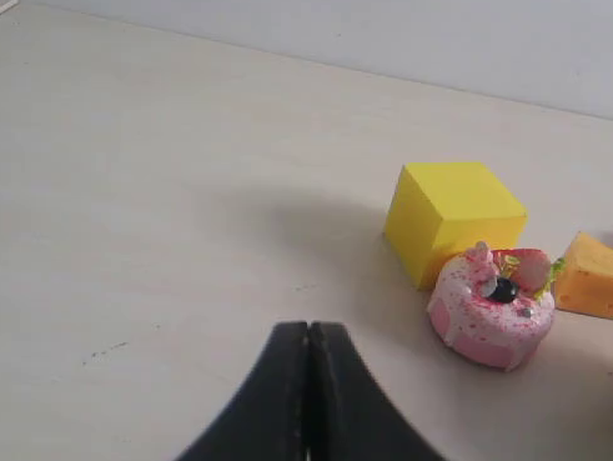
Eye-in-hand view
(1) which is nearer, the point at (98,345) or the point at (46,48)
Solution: the point at (98,345)
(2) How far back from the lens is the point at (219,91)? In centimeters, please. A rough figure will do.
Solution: 58 centimetres
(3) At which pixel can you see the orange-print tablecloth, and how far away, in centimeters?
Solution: no orange-print tablecloth in this image
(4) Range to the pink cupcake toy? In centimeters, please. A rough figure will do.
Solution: 33 centimetres
